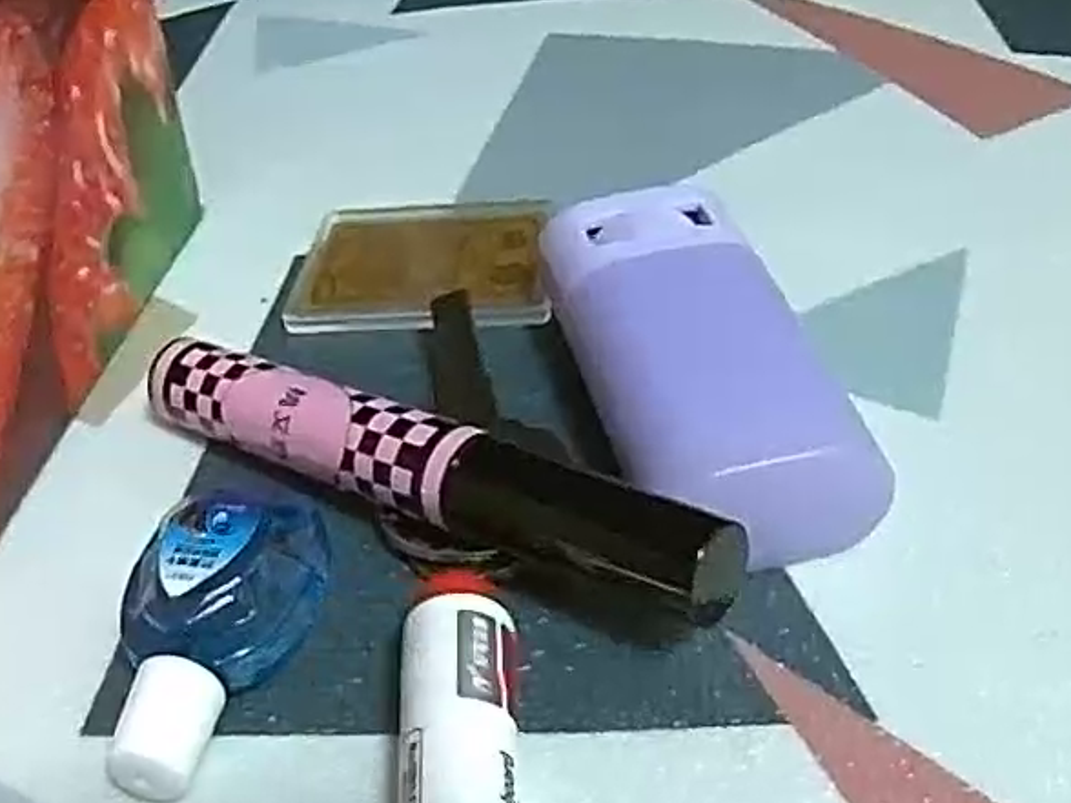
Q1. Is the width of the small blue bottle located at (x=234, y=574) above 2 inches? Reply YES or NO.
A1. NO.

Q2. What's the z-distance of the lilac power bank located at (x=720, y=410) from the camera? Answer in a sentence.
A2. The depth at the lilac power bank located at (x=720, y=410) is 8.5 inches.

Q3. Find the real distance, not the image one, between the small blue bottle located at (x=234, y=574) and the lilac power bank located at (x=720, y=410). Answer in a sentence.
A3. The real-world distance between the small blue bottle located at (x=234, y=574) and the lilac power bank located at (x=720, y=410) is approximately 3.2 inches.

